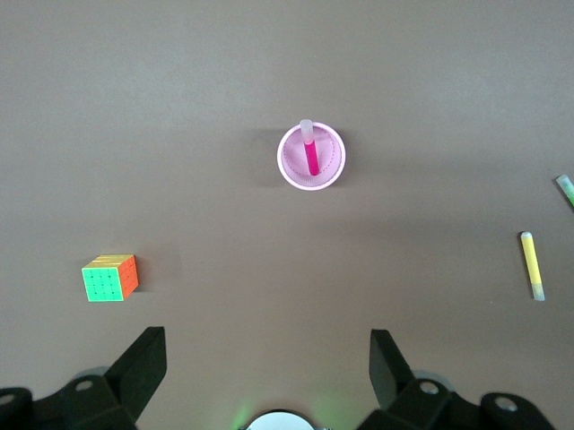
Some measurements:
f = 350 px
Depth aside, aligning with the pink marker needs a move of 1.3 in to the right and 5.7 in up.
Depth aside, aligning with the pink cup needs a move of 0.5 in to the right and 4.8 in up.
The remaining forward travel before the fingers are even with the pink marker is 11.6 in.
